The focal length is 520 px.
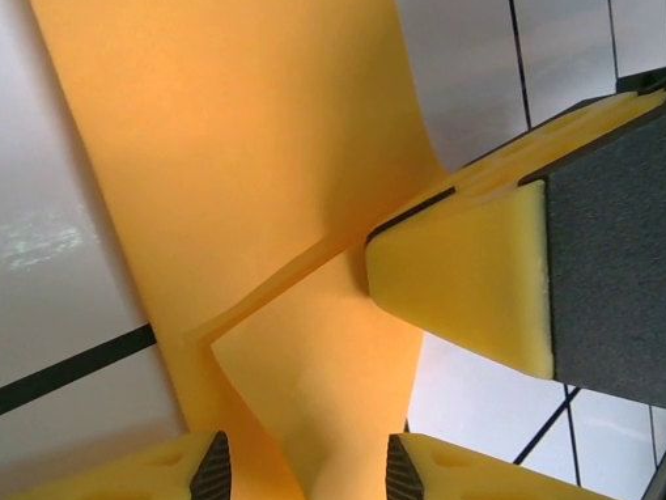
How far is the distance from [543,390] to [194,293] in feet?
0.518

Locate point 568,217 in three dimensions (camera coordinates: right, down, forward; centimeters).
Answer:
(3.8, -0.5, 8.7)

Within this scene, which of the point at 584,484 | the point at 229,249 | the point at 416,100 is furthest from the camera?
the point at 584,484

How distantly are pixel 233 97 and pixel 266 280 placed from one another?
0.038 m

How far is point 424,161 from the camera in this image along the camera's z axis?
14.9 cm

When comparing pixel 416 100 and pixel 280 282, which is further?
pixel 416 100

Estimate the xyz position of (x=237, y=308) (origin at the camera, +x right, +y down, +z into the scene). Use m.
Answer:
(-0.019, 0.012, 0.104)

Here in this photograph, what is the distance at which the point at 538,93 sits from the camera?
7.91 inches

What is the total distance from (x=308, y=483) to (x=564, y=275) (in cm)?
7.0

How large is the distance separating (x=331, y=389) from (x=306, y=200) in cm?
4.3

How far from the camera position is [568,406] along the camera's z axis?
0.220 metres

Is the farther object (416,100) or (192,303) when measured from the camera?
(416,100)

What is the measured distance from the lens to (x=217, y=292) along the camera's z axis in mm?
101

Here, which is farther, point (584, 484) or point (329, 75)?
point (584, 484)

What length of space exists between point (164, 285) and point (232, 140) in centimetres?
3.2

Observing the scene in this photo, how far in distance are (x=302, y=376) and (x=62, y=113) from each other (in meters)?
0.069

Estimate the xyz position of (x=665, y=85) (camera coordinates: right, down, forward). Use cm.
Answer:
(6.3, -3.1, 10.2)

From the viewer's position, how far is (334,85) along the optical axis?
124 mm

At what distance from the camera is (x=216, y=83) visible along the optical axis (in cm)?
10.1

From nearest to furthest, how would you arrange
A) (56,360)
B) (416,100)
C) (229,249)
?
1. (56,360)
2. (229,249)
3. (416,100)

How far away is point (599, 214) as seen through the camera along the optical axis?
3.40 inches

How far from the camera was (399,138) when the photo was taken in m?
0.141

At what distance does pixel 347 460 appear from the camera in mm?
122
